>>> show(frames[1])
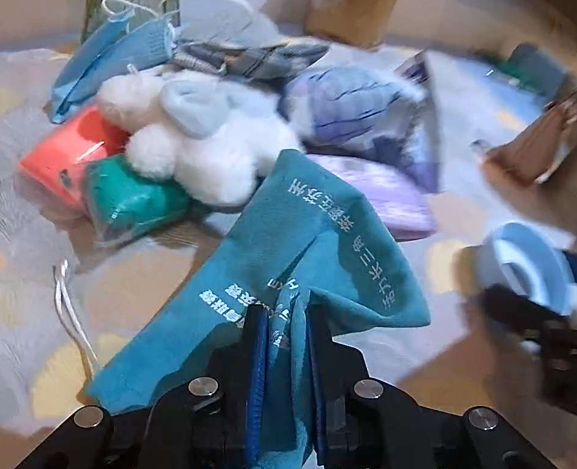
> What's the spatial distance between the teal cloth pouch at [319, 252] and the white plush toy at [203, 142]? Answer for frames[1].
2.4 inches.
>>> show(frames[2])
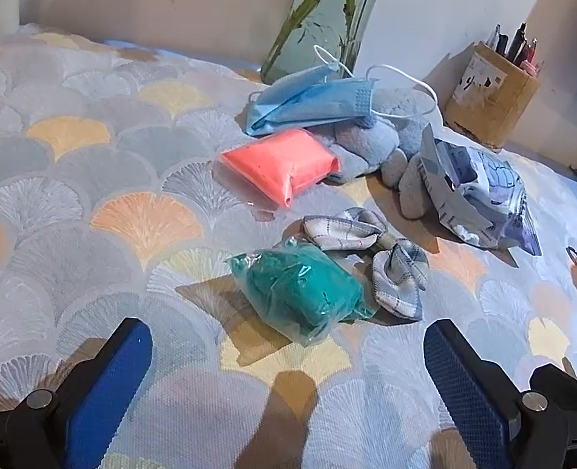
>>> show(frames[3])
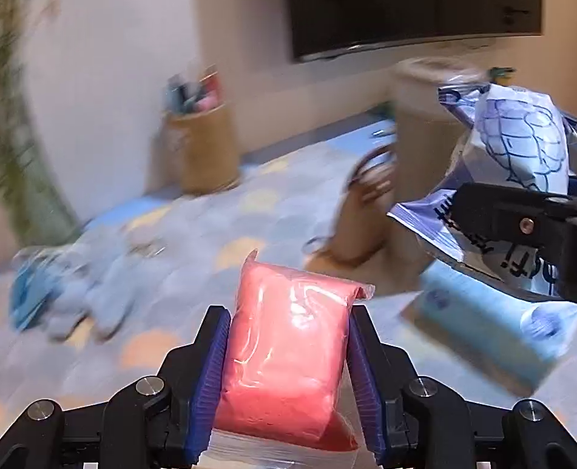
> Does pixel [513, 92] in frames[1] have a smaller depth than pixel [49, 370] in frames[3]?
No.
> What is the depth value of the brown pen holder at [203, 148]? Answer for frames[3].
18.2 inches.
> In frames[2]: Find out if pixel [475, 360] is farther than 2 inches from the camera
Yes.
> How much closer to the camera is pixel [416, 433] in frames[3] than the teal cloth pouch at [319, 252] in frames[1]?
2.9 inches.
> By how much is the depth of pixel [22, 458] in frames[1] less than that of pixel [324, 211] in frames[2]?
5.3 inches.
